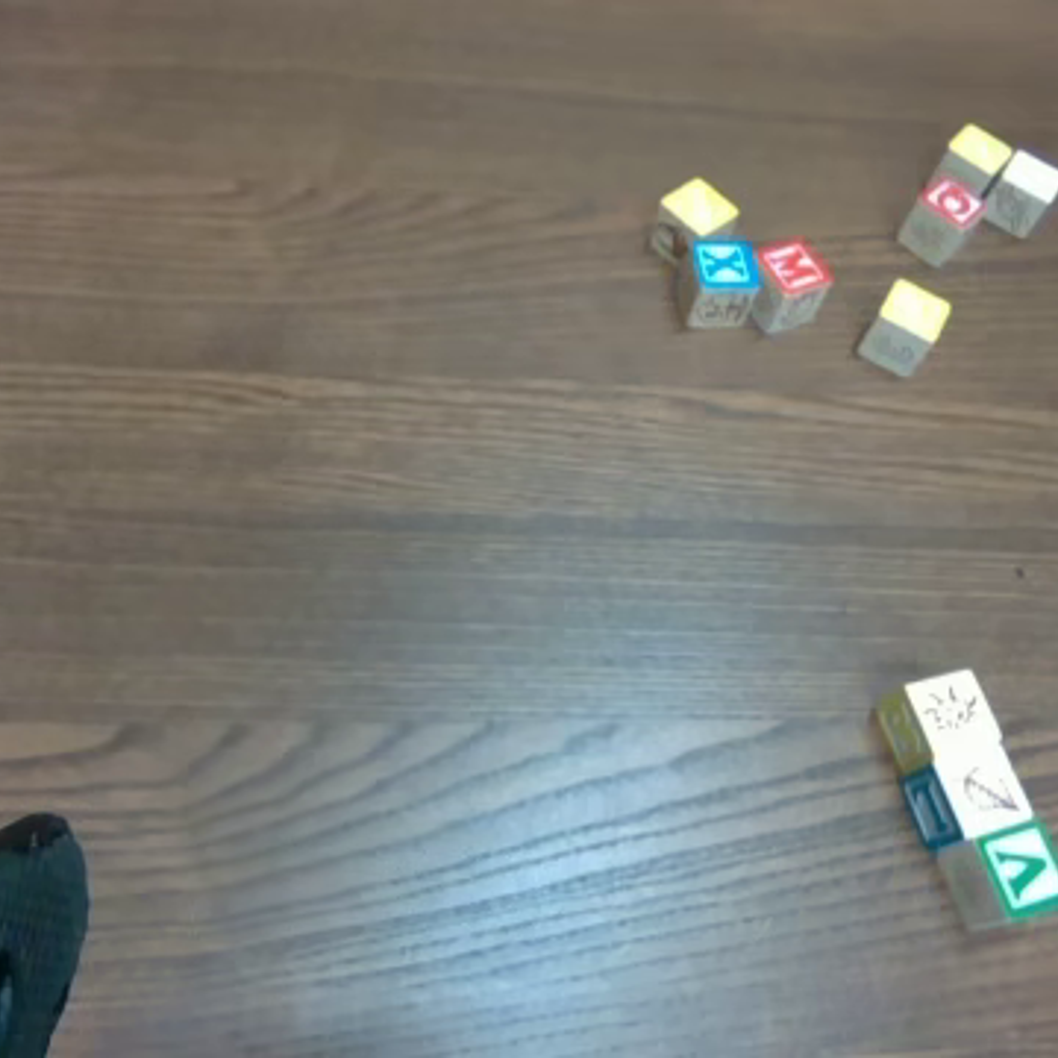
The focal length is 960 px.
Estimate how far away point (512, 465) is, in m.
0.42
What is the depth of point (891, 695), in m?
0.38
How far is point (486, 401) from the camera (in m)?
0.44
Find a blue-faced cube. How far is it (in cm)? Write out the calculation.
Position in the image: (718, 283)
Opposite edges: (718, 242), (718, 327)
Span in the image = 327 - 242 = 85 px
True span ~ 4.1 cm
Depth = focal length * true span / span in the image = 960 * 4.1 / 85 = 46.3 cm
